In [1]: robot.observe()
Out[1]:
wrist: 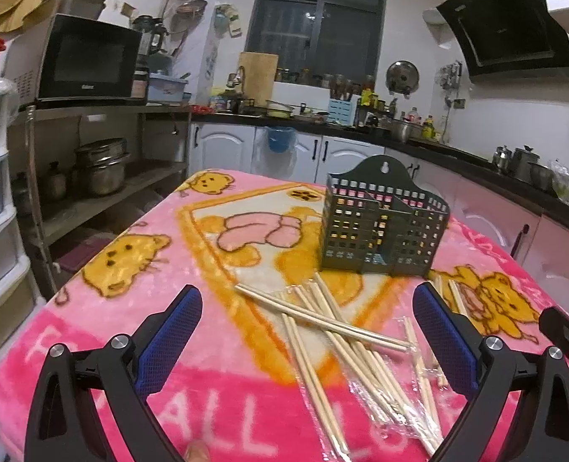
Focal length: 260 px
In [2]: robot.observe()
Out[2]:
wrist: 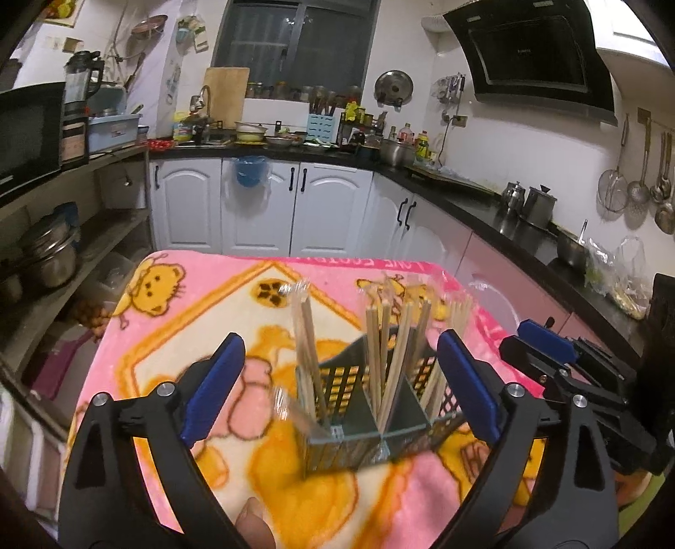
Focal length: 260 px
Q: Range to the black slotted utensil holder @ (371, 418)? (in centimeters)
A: Roughly 20.0 cm.
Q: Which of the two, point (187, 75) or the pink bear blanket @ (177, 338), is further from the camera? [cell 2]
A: Point (187, 75).
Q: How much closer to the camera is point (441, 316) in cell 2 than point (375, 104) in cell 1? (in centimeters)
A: 127.1 cm.
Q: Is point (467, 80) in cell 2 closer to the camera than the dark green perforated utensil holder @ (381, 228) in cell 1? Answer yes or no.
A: No.
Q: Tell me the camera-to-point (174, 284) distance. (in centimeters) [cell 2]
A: Roughly 45.6 cm.
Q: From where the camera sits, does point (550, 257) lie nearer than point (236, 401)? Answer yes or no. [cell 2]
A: No.
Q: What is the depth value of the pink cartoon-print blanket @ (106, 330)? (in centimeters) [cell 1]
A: Roughly 19.5 cm.
